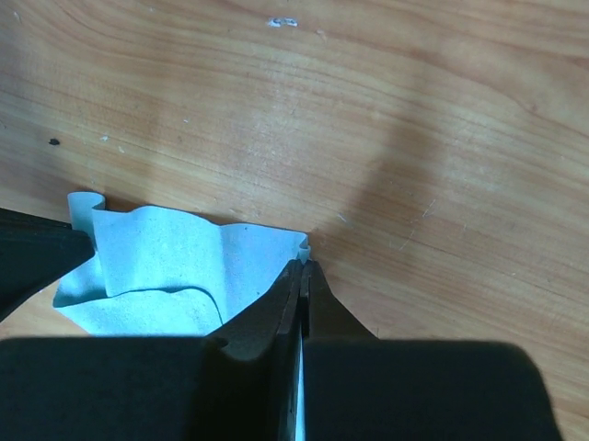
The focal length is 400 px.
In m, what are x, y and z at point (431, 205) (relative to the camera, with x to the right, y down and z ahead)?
(0.046, -0.005, 0.130)

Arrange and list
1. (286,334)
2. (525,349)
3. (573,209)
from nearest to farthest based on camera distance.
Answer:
1. (286,334)
2. (573,209)
3. (525,349)

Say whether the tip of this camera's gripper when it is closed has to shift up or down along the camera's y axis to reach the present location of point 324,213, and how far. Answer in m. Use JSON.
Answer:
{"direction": "up", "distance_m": 0.021}

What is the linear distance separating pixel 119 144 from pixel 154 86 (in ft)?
0.09

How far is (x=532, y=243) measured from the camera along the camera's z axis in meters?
0.13

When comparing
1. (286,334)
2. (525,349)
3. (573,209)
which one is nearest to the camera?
(286,334)

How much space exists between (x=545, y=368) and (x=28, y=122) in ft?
0.72

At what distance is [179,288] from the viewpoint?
170 mm

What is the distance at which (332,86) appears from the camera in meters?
0.12

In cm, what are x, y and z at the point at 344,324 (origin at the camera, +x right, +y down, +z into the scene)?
(1.1, 2.3, 8.6)

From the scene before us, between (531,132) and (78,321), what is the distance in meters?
0.20

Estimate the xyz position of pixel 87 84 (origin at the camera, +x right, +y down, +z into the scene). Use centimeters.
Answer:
(-7.4, -4.9, 14.7)

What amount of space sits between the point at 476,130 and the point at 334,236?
59 millimetres

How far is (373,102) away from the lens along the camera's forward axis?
123mm

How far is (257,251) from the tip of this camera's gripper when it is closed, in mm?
20

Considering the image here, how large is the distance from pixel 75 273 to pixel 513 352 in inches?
7.40

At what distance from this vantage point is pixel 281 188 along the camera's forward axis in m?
0.14

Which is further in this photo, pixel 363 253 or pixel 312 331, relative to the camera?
pixel 363 253

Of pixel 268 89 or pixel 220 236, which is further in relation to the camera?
pixel 220 236

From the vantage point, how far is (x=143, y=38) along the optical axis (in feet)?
0.44

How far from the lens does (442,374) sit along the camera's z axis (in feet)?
0.10

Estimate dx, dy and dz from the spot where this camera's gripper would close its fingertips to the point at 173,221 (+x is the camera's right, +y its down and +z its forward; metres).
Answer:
(-0.051, -0.018, 0.010)

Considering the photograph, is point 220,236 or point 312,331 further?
point 220,236

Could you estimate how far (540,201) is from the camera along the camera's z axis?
121 mm

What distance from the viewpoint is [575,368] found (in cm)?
13.9

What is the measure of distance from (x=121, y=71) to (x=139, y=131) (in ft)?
0.07

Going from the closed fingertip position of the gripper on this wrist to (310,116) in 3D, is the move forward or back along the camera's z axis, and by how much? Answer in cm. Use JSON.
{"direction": "back", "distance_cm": 1.9}
